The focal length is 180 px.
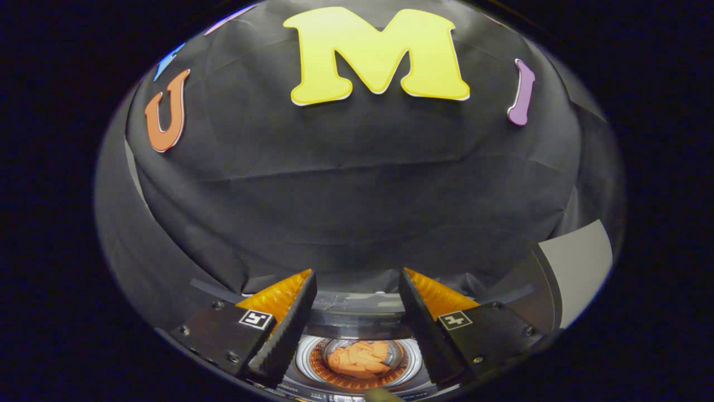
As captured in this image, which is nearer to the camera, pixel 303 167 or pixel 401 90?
pixel 401 90

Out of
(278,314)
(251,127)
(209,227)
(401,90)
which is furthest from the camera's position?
(209,227)

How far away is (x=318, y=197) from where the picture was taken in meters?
0.438

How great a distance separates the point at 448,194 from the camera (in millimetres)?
443

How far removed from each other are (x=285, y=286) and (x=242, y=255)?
705mm

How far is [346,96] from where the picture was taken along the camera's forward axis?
10.73 inches

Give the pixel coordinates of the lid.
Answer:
(574, 267)

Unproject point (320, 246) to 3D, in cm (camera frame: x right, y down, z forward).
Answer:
(-13.6, 16.1, 56.0)

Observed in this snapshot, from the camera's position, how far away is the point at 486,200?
45.8 cm

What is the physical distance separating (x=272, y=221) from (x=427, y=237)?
1.592ft

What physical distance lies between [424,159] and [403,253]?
38.1 cm

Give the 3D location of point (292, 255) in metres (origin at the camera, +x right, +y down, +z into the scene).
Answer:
(-0.257, 0.219, 0.598)

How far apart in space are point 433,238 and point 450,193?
0.194m

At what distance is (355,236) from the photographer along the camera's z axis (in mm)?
529

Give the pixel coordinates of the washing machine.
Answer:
(357, 317)

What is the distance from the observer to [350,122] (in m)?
0.316

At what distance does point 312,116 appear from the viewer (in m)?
0.304

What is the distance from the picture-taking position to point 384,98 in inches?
11.04

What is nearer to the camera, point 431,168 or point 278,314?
point 278,314
